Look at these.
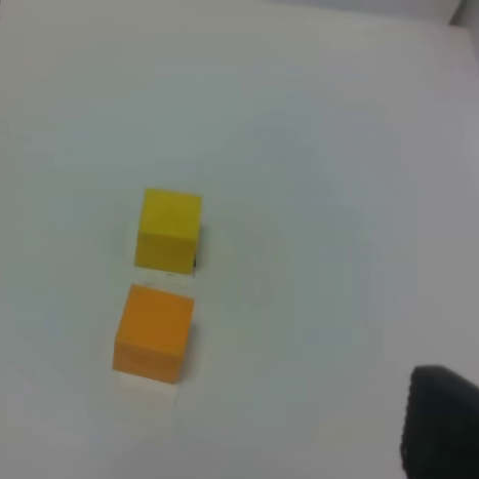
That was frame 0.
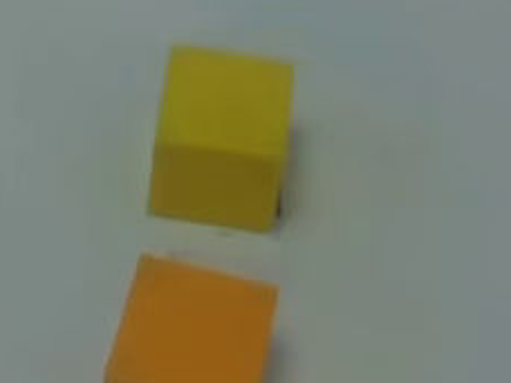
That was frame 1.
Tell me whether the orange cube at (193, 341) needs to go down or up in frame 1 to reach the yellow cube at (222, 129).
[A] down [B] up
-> B
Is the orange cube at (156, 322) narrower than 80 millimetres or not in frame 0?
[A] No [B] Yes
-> B
